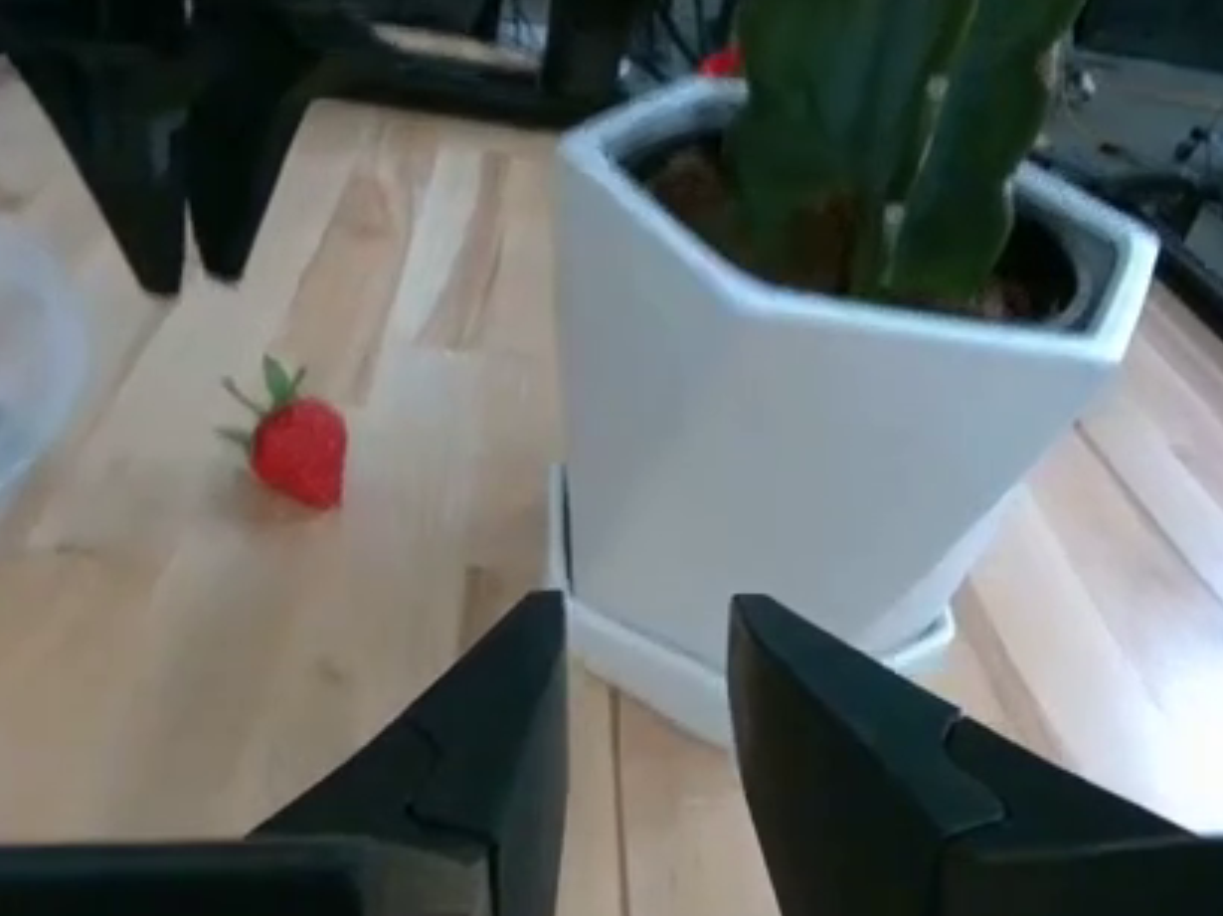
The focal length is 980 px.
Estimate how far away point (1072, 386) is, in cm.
18.7
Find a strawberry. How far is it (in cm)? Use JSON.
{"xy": [296, 440], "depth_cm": 30.5}
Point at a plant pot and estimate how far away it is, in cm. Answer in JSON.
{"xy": [806, 431], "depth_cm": 19.6}
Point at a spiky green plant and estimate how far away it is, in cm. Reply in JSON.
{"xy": [899, 25], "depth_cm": 19.1}
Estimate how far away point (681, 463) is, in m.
0.21
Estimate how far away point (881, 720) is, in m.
0.08
